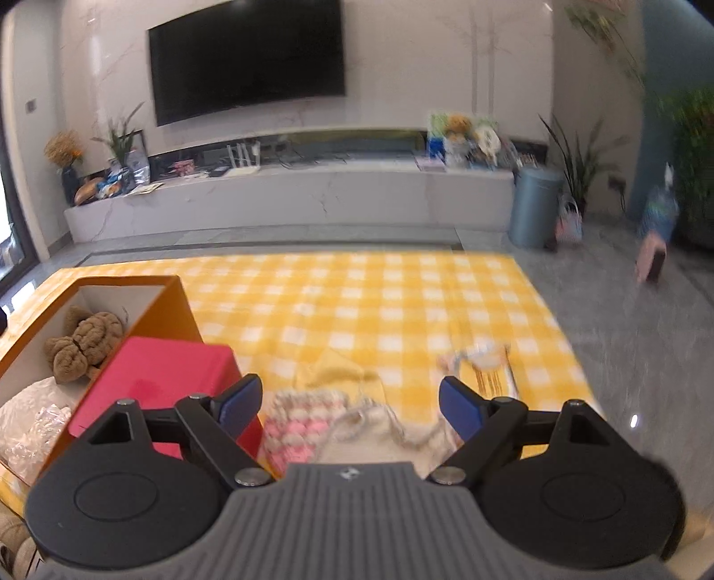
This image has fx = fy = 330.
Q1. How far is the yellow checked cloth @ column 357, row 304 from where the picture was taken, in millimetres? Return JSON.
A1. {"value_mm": 484}

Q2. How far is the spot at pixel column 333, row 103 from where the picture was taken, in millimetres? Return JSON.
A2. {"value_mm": 1633}

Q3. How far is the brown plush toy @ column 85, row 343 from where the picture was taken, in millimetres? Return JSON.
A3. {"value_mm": 336}

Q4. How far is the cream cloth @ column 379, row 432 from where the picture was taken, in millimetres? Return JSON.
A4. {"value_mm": 281}

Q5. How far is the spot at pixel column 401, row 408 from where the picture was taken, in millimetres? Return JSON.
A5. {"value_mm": 333}

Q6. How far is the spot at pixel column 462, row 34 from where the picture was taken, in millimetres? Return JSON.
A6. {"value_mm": 1306}

